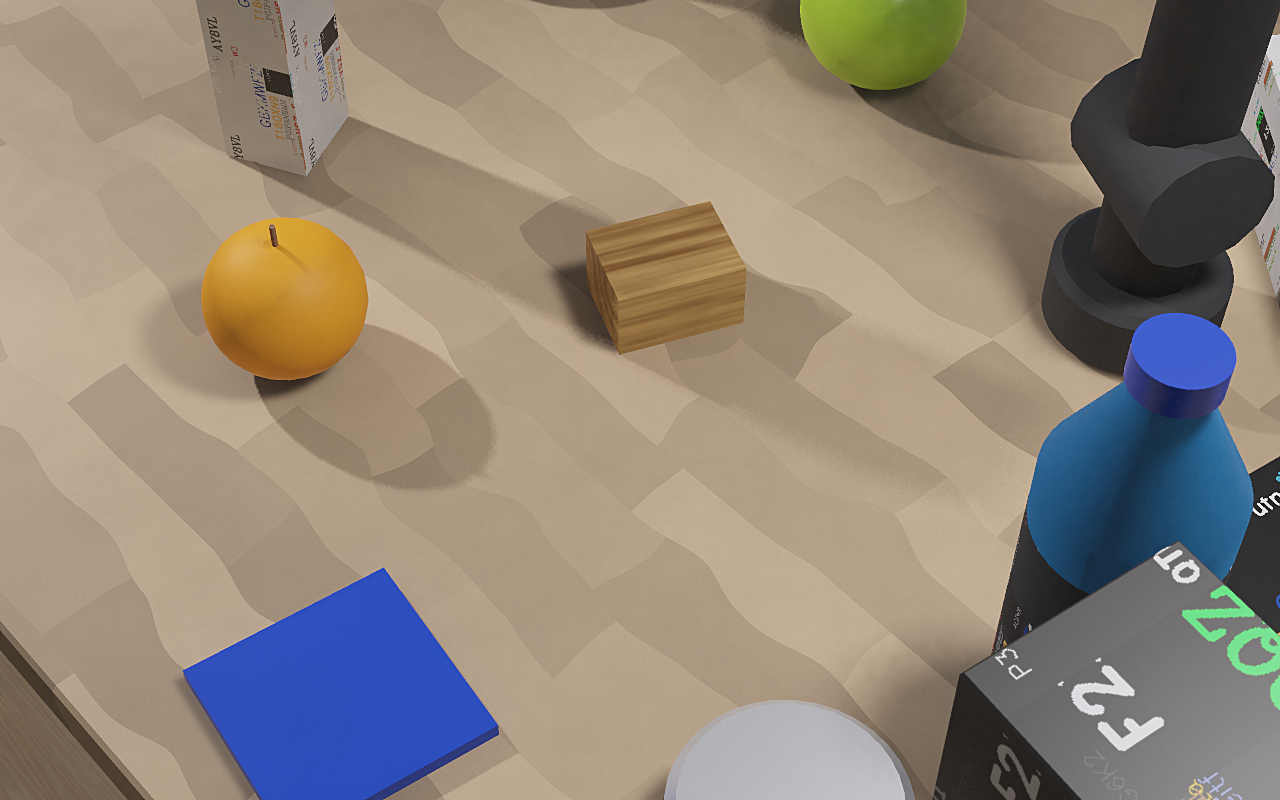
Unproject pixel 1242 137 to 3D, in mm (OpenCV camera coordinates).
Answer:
(231, -101, 786)

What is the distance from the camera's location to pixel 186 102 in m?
0.970

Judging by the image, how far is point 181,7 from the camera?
101.6 centimetres

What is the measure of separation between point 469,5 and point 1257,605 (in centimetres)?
49.1

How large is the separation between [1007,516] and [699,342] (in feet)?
0.497

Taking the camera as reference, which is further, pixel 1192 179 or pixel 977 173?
pixel 977 173

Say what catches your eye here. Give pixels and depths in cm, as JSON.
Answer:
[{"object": "block", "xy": [665, 277], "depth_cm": 84.9}]

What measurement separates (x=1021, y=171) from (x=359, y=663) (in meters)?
0.389

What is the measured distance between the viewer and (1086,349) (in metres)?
0.853

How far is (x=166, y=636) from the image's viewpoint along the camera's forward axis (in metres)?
0.772

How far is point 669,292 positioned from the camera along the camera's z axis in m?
0.847

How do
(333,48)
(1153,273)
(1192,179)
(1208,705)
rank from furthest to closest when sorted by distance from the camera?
(333,48) > (1153,273) > (1192,179) > (1208,705)

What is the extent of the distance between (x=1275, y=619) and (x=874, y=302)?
226 mm

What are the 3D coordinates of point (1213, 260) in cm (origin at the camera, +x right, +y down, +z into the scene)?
(23.8, -5.8, 85.3)

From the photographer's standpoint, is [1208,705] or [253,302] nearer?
[1208,705]

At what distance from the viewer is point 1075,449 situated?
62.7 centimetres

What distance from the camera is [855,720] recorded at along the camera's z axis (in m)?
0.710

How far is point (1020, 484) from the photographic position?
82.0 centimetres
